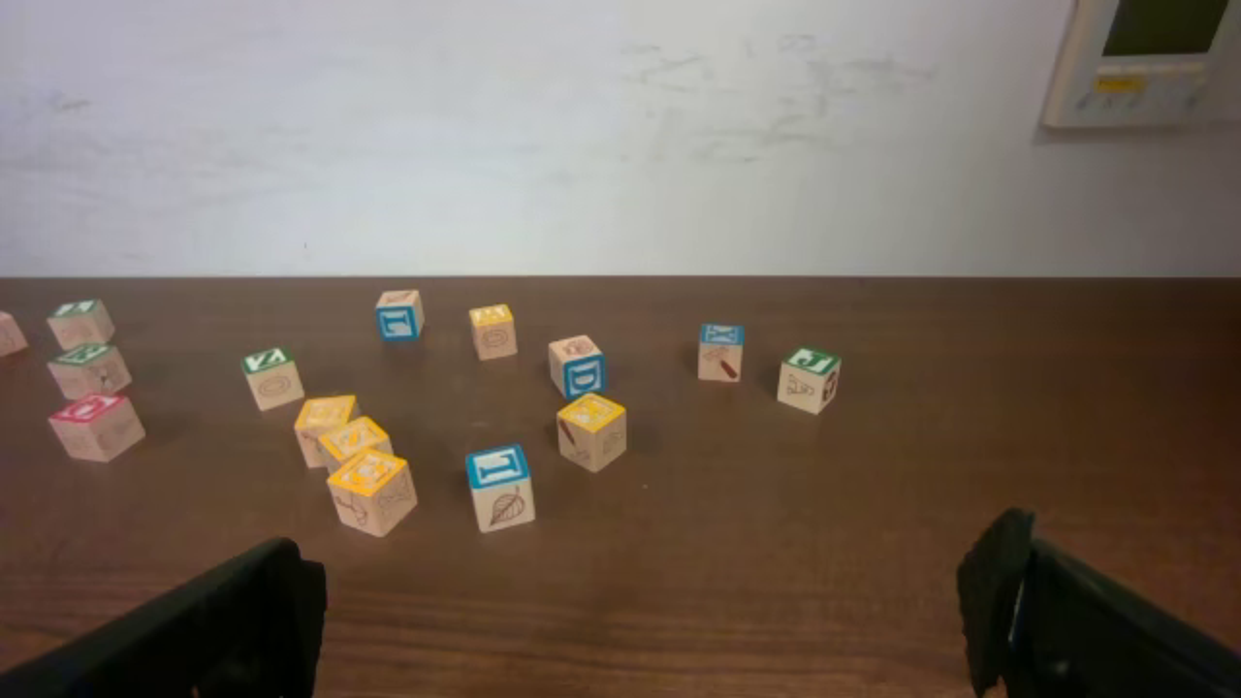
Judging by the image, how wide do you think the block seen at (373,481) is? approximately 0.045 meters
